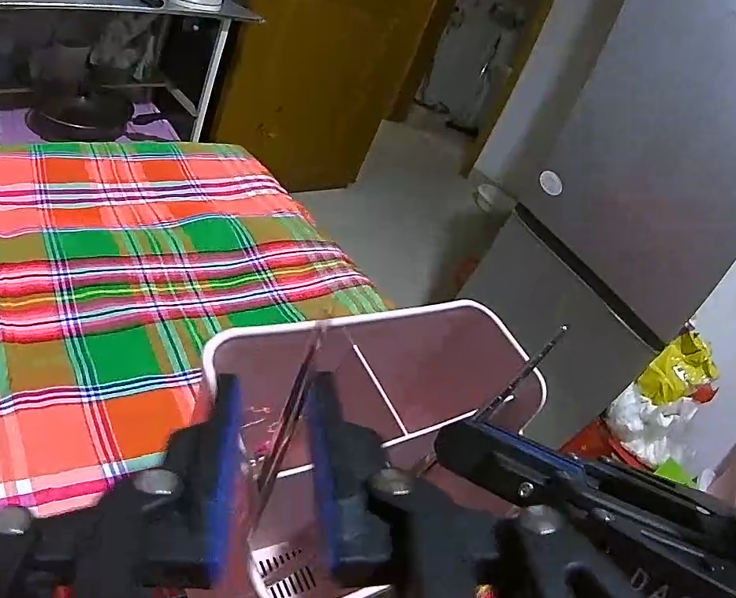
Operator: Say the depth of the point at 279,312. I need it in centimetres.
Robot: I'd estimate 37.7 cm.
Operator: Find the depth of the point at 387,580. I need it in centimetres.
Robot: Looks like 7.4 cm.
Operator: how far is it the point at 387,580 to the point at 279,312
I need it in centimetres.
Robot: My estimate is 31.4 cm.
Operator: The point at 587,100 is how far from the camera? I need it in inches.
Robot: 35.9 in or so.
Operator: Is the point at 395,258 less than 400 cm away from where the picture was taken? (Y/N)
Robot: Y
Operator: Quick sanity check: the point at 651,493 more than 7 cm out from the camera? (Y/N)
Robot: Y
